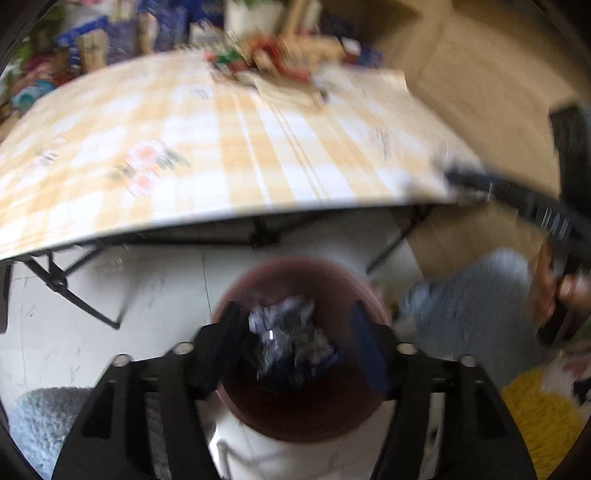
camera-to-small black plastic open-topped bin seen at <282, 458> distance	not in the image
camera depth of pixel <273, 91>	10.2 inches
